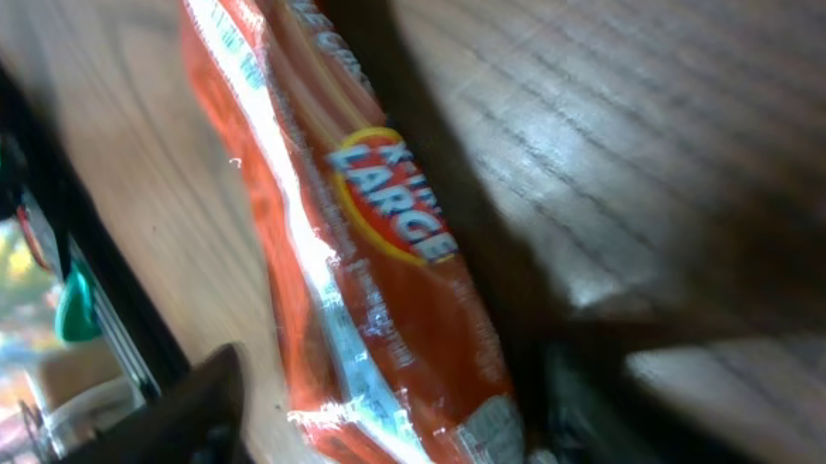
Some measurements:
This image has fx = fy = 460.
<question>Tell me the sideways distance I'd have to cover to line up with the orange snack packet.</question>
<answer>Right 0.3 centimeters</answer>
<question>What's the distance from my viewpoint to the orange snack packet?
A. 2.7 centimeters
B. 7.7 centimeters
C. 1.6 centimeters
D. 4.6 centimeters</question>
<answer>B. 7.7 centimeters</answer>
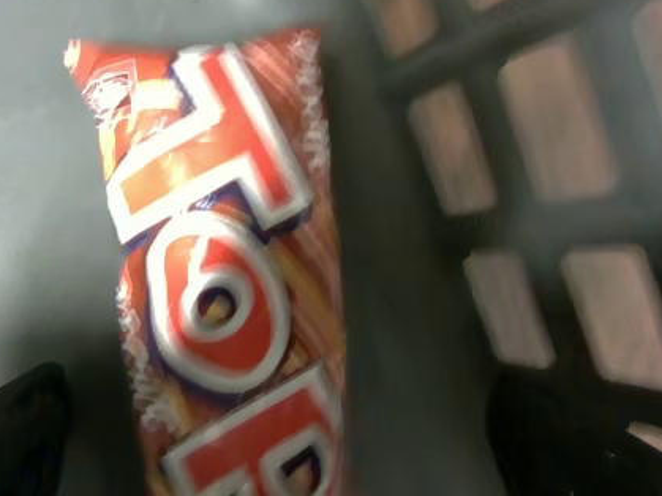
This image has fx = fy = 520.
<question>Tell me the sideways distance I'd have to cover to line up with the crinkly packet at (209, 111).</question>
<answer>Left 1.0 centimeters</answer>
<question>What's the distance from my viewpoint to the crinkly packet?
A. 28.2 centimeters
B. 12.9 centimeters
C. 19.1 centimeters
D. 8.8 centimeters</question>
<answer>D. 8.8 centimeters</answer>
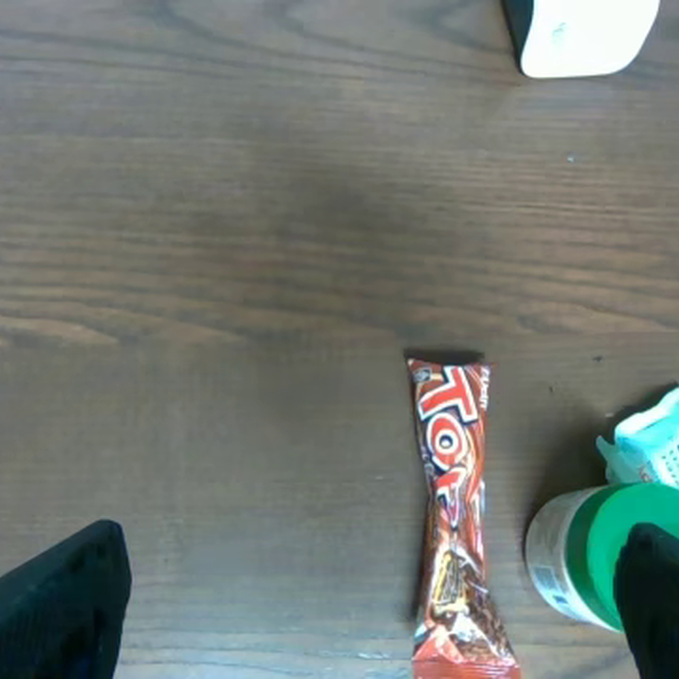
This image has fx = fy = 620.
<question>Tell me the sideways distance I'd have to cover to line up with the crinkly packet.
A. right 4.5 centimeters
B. left 4.5 centimeters</question>
<answer>A. right 4.5 centimeters</answer>
<question>What's the distance from my viewpoint to the crinkly packet?
A. 76.9 centimeters
B. 47.3 centimeters
C. 29.2 centimeters</question>
<answer>C. 29.2 centimeters</answer>
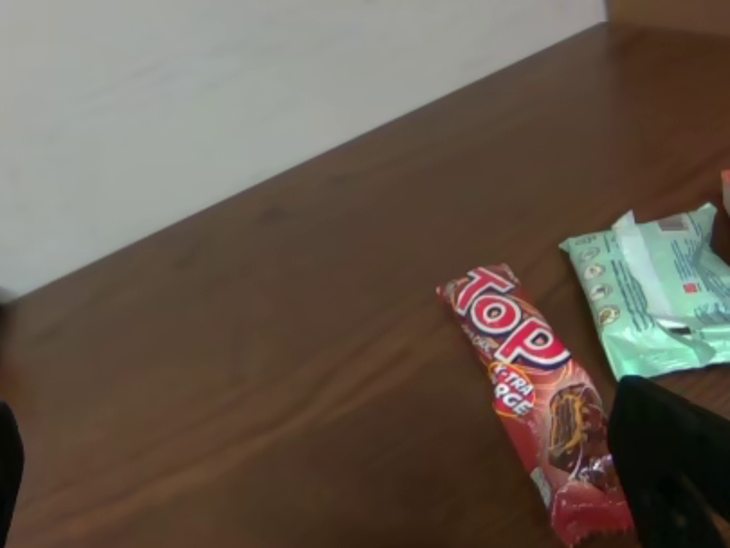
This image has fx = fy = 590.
<question>Tell me the sideways distance I'd have to cover to line up with the pale green packet at (685, 318).
A. right 16.3 centimeters
B. left 16.3 centimeters</question>
<answer>A. right 16.3 centimeters</answer>
<question>What's the distance from my viewpoint to the pale green packet at (685, 318)?
A. 16.3 centimeters
B. 37.3 centimeters
C. 24.7 centimeters</question>
<answer>C. 24.7 centimeters</answer>
